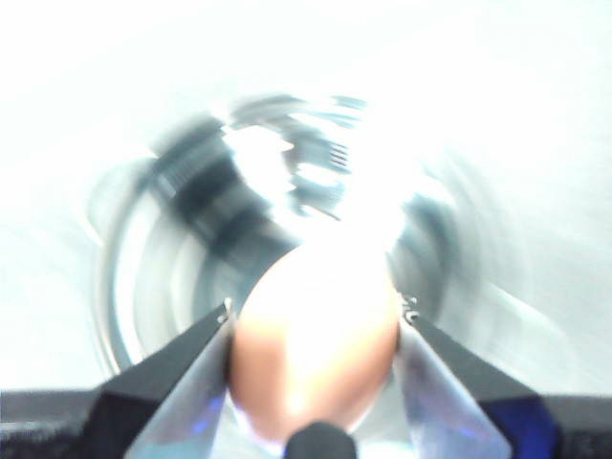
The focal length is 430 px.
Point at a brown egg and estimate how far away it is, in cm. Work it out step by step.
Pixel: (313, 349)
Endpoints: (282, 441), (347, 242)
Span in the image = sqrt((347 - 282)**2 + (441 - 242)**2) = 209 px
Actual span ~ 6.6 cm
Depth = focal length * actual span / span in the image = 430 * 6.6 / 209 = 13.6 cm
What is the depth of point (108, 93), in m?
0.445
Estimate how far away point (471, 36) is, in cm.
44.5
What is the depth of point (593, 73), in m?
0.425
